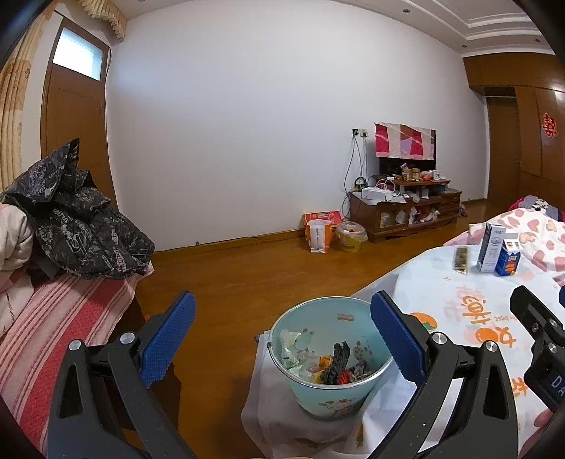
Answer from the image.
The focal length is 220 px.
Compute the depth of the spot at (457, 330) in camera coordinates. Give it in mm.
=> 263 millimetres
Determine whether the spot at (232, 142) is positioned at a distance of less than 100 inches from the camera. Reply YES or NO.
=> YES
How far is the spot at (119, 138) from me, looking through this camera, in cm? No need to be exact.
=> 155 centimetres
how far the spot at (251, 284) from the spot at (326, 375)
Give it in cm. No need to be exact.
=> 123 centimetres
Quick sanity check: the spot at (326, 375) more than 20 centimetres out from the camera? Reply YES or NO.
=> YES
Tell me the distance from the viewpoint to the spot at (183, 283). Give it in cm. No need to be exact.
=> 160 centimetres
